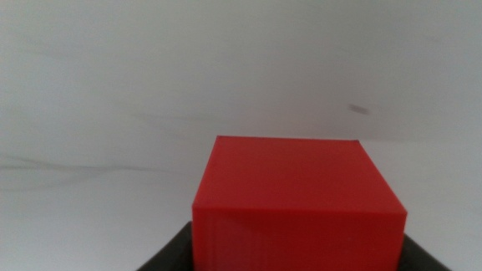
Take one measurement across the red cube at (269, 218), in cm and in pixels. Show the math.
Physical size ≈ 5.3 cm
Endpoints: (193, 218), (405, 218)
Size in pixels = 405 − 193 = 212 px
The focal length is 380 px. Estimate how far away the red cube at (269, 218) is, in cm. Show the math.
Distance = focal length × physical size / size in pixels = 380 × 5.3 / 212 = 9.5 cm
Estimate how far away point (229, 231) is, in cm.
9.4
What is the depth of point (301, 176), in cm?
11.5
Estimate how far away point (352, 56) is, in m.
0.167
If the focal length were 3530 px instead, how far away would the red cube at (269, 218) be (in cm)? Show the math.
Distance = focal length × physical size / size in pixels = 3530 × 5.3 / 212 = 88.2 cm
